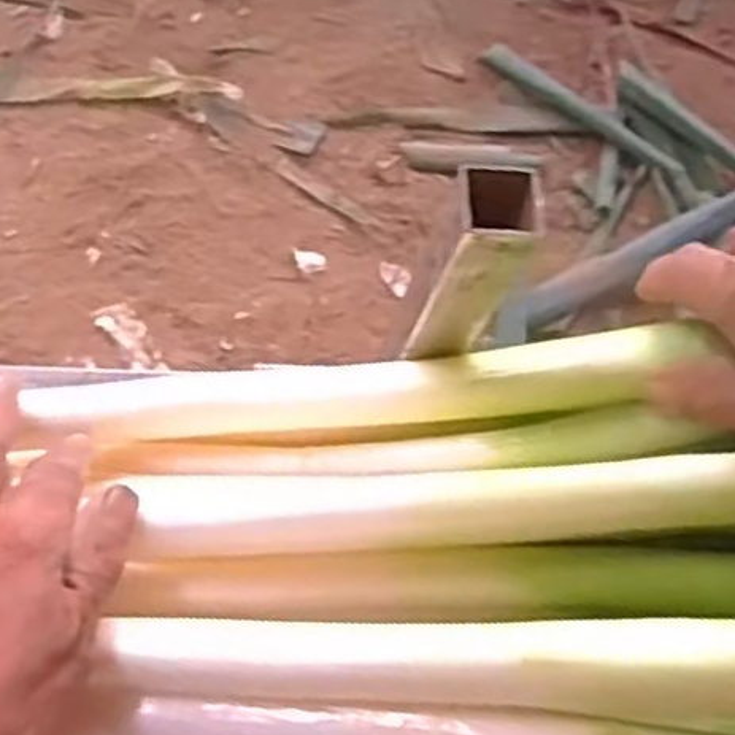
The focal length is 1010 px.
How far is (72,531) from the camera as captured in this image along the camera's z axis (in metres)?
0.32

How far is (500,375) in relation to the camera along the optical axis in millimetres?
390

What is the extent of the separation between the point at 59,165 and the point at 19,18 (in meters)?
0.15

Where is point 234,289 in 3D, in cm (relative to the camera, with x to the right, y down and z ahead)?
(-10.1, -5.8, 73.9)

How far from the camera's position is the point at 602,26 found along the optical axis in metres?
0.87

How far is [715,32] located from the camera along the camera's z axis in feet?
2.94

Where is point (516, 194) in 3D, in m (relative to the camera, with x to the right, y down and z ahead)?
(0.045, -0.055, 0.327)

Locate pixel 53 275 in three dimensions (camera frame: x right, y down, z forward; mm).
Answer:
(-233, -68, 714)

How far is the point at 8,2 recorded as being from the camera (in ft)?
2.57

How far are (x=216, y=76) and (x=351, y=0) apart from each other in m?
0.14

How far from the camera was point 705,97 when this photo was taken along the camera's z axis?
865 millimetres

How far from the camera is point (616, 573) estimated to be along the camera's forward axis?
0.36m

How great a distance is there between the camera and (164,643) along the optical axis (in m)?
0.32

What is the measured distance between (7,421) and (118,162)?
1.450 ft

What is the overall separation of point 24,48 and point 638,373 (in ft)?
1.97

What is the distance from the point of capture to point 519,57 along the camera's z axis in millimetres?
846
